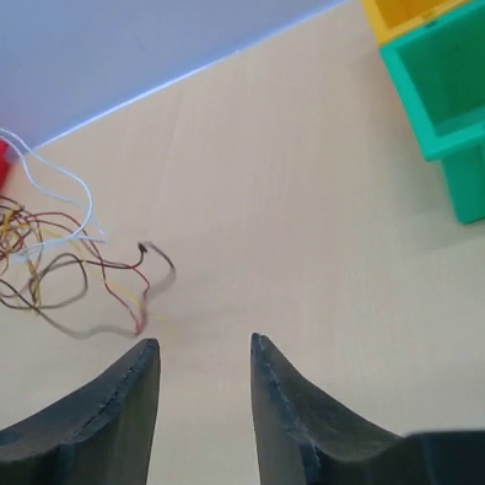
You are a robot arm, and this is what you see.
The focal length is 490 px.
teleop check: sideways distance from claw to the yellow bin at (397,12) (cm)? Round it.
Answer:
right by 16 centimeters
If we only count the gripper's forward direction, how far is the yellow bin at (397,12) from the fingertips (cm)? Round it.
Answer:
35 centimeters
